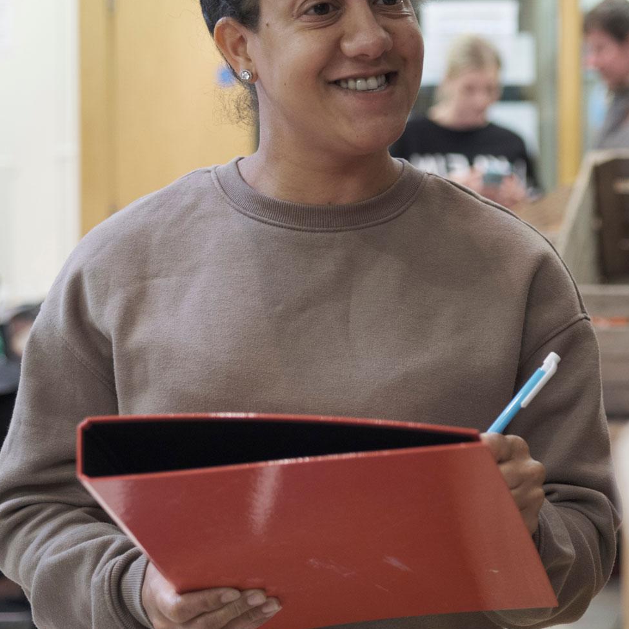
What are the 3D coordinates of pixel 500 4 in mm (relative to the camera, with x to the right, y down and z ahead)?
(801, -1341, 6418)

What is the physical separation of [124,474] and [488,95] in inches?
169

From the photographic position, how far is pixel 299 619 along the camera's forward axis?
1.23m

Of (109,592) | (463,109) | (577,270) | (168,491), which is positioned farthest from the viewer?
(463,109)

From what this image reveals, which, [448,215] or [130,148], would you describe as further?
[130,148]

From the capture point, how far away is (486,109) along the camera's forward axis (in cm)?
535

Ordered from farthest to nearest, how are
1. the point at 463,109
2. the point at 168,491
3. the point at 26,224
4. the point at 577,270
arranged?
the point at 26,224
the point at 463,109
the point at 577,270
the point at 168,491

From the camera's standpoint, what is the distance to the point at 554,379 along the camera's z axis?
134 centimetres

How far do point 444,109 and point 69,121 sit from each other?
83.9 inches

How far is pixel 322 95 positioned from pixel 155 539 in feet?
1.69

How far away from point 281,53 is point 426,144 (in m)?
3.80

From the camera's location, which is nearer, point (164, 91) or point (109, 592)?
point (109, 592)

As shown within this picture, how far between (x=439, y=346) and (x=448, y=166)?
3.85m

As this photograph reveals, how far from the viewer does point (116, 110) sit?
683cm

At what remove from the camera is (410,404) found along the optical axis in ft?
4.27

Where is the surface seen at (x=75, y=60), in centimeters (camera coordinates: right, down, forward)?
(-107, -114, 677)

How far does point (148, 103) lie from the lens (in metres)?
6.80

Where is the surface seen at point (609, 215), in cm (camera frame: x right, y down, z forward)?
(68, -23, 341)

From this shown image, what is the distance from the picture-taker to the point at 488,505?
991 mm

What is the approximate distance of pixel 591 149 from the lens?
6.23m

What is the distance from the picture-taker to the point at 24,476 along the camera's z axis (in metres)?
1.39

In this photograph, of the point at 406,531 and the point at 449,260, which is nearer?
the point at 406,531

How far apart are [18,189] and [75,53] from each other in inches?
33.5
